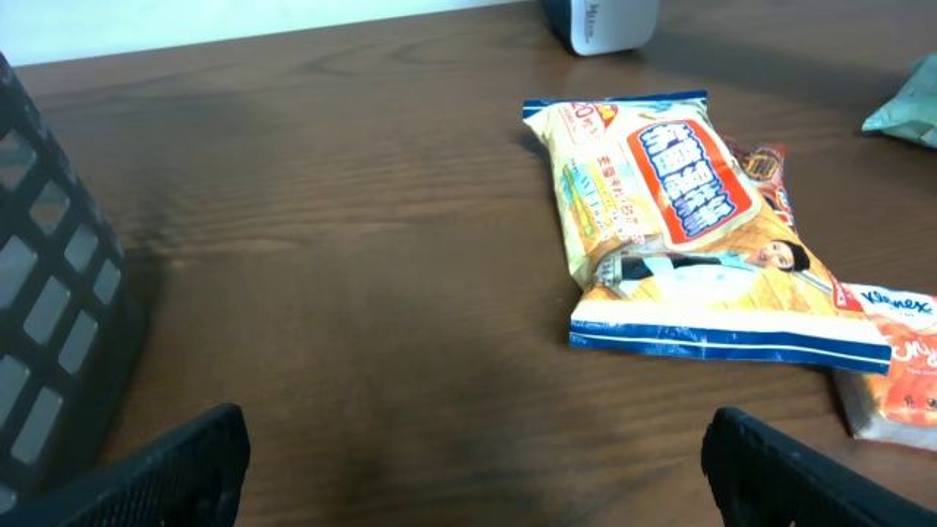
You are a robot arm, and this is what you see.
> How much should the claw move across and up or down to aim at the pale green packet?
The planar move that aligns the end effector with the pale green packet is 0.310 m to the right and 0.018 m up.
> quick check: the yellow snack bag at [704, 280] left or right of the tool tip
In this image, the yellow snack bag at [704, 280] sits on the gripper's right.
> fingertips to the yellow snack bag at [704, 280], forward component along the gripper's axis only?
Moving straight along its axis, the tool tip reaches the level of the yellow snack bag at [704, 280] after 0.114 m.
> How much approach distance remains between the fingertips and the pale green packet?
The forward distance from the fingertips along the tool axis to the pale green packet is 0.279 m.
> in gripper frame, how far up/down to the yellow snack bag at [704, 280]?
For the arm to point straight at the yellow snack bag at [704, 280], its up/down shift in the gripper frame is 0.026 m down.
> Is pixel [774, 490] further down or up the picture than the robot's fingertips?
In the picture, pixel [774, 490] appears further down.
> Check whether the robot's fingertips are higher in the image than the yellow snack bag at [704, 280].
No.
